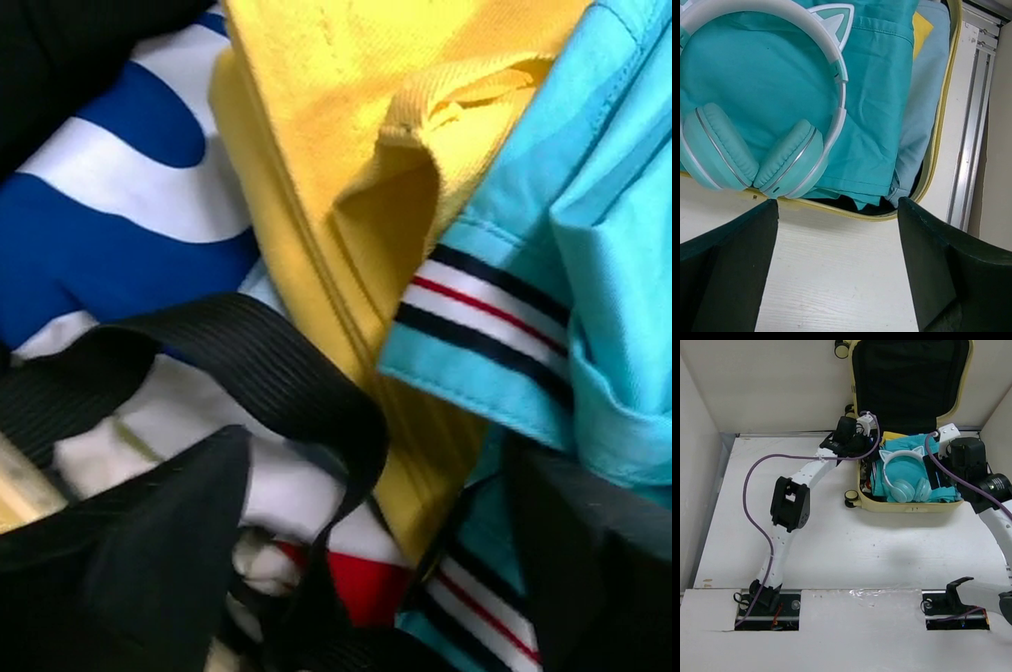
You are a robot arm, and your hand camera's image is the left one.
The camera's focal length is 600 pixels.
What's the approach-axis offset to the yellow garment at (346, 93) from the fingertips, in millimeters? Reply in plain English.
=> 62 mm or so.
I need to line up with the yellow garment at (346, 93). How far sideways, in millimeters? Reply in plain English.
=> For the yellow garment at (346, 93): 6 mm to the left.
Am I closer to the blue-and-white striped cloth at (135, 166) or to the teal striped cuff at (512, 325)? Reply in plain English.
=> The answer is the teal striped cuff.
